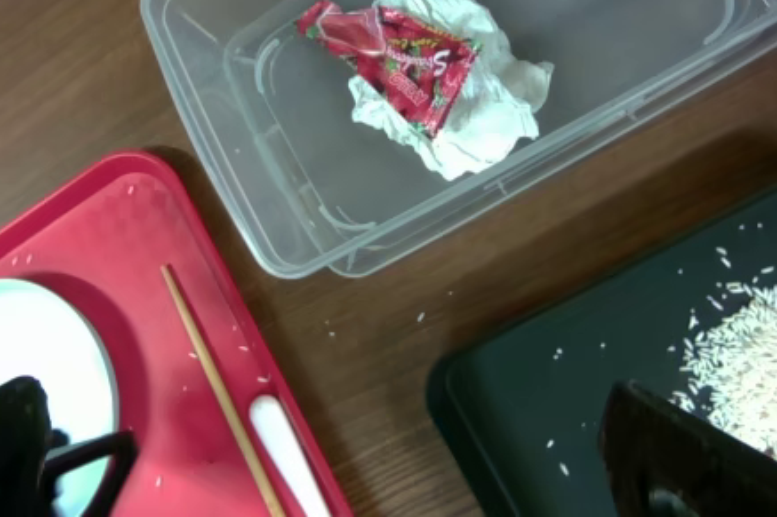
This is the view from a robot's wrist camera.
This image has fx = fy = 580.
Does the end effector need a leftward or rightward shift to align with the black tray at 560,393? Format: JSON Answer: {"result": "right"}
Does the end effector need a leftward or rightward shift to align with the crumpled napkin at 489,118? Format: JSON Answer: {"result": "right"}
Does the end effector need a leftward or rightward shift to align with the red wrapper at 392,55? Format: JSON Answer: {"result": "right"}
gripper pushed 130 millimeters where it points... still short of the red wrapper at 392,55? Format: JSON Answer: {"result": true}
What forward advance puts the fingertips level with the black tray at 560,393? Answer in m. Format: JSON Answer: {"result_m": 0.180}
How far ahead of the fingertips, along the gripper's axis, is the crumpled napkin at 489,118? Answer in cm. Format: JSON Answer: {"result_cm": 23.4}
